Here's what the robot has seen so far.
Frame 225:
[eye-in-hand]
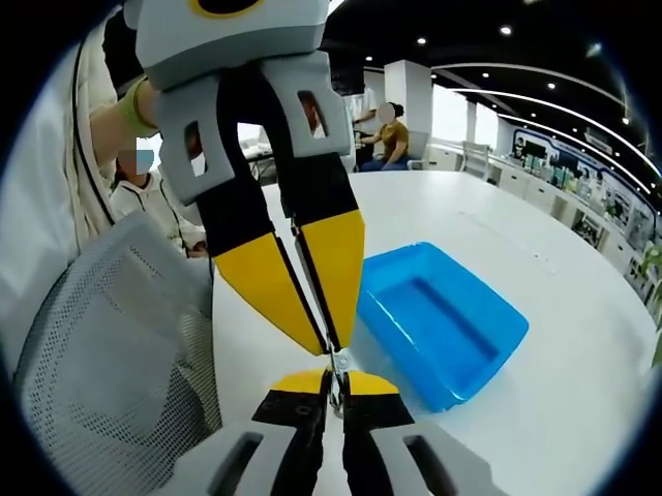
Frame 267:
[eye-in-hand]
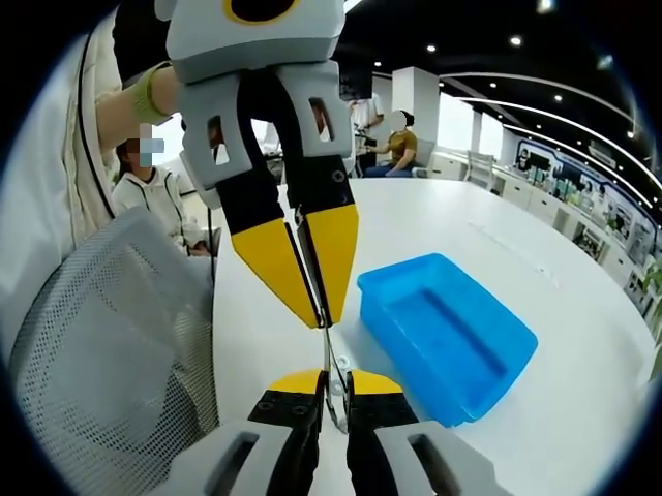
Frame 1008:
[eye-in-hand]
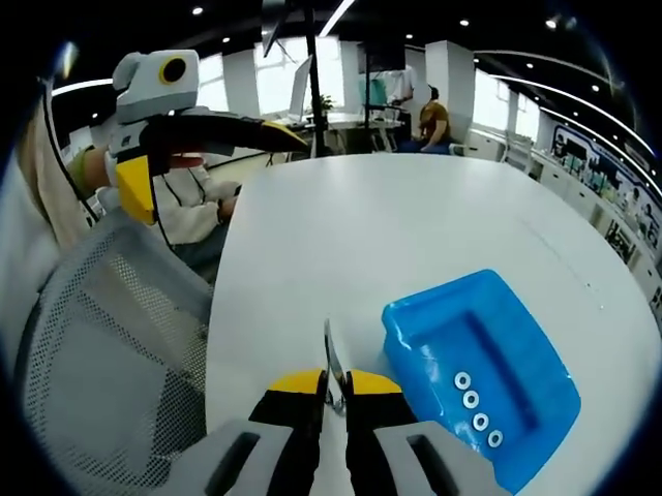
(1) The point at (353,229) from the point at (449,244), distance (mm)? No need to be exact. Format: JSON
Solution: {"value_mm": 142}
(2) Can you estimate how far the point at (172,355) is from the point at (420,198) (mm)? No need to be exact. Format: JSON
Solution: {"value_mm": 456}
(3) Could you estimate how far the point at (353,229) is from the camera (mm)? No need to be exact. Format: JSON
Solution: {"value_mm": 313}
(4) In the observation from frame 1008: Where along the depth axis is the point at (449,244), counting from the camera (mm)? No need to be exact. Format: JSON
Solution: {"value_mm": 280}
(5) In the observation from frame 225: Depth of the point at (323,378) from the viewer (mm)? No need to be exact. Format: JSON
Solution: {"value_mm": 92}
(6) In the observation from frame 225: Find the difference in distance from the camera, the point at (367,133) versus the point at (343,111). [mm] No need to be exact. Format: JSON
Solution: {"value_mm": 2060}
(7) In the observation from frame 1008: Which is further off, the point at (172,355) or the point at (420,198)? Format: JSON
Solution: {"value": "point at (420,198)"}
